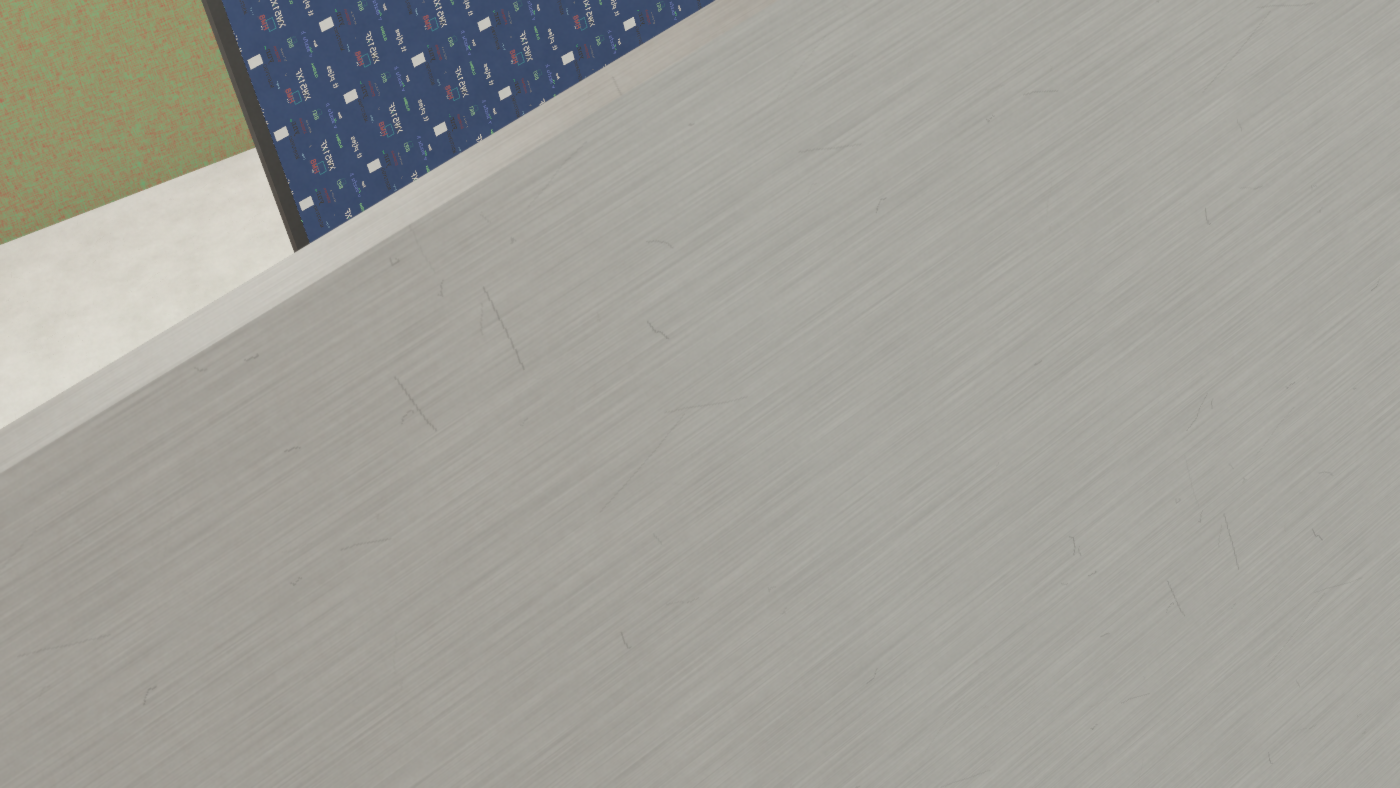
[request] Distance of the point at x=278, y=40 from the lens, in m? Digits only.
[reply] 1.53
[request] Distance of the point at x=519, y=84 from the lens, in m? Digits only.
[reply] 1.65
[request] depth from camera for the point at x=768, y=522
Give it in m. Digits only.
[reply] 0.92
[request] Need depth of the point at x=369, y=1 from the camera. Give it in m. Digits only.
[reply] 1.56
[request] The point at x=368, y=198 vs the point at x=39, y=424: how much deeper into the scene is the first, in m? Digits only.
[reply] 0.89
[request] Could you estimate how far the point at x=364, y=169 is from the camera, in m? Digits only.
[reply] 1.60
